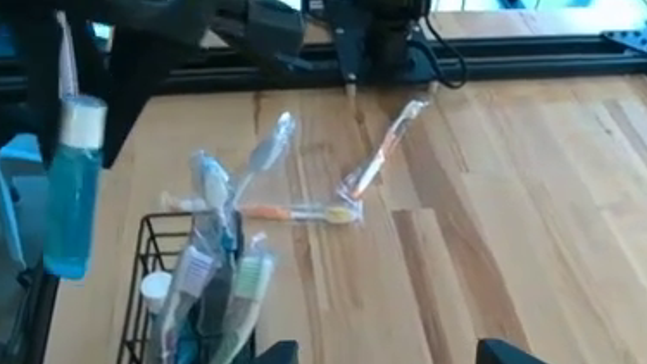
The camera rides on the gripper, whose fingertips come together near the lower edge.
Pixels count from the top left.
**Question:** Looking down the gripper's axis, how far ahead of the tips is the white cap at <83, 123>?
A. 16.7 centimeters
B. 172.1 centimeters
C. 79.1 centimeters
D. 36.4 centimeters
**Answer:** A

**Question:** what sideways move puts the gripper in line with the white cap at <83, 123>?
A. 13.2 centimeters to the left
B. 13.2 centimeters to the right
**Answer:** A

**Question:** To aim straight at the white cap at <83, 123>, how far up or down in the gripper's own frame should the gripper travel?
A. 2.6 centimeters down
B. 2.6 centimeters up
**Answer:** B

